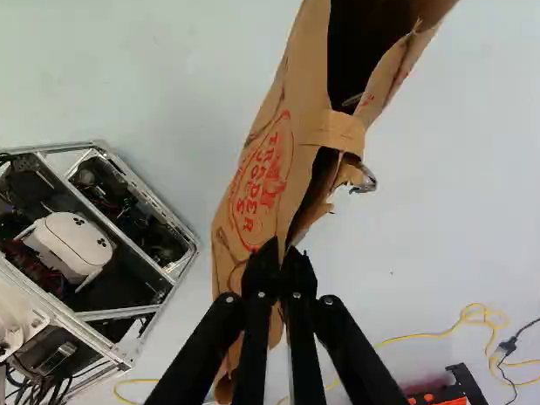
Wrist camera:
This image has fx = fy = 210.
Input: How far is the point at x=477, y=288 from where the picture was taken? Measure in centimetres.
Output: roughly 102.6 centimetres
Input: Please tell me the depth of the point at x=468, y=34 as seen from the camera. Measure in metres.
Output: roughly 0.680 metres
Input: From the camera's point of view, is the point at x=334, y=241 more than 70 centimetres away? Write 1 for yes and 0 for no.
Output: 1
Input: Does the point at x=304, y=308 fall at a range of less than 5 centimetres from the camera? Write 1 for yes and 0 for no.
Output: 0
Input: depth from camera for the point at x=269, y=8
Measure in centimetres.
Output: roughly 68.5 centimetres
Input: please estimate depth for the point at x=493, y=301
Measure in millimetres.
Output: roughly 1053 millimetres
